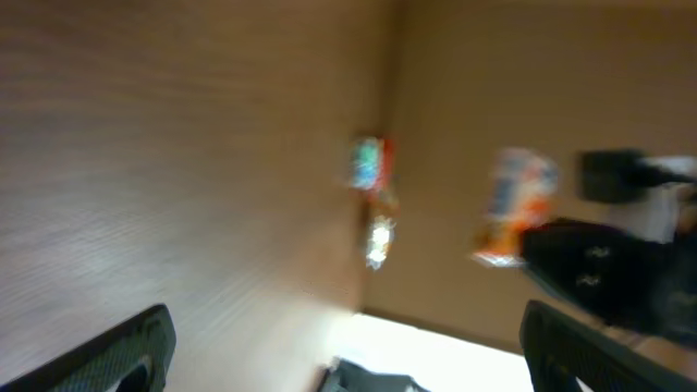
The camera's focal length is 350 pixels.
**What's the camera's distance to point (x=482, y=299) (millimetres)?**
around 878 millimetres

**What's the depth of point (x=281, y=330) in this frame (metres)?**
around 0.393 metres

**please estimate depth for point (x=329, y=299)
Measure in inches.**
around 22.9 inches

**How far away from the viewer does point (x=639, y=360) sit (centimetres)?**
around 6.3 centimetres

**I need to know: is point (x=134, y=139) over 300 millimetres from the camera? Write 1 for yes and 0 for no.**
0

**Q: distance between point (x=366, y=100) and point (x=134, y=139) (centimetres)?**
around 47.4 centimetres

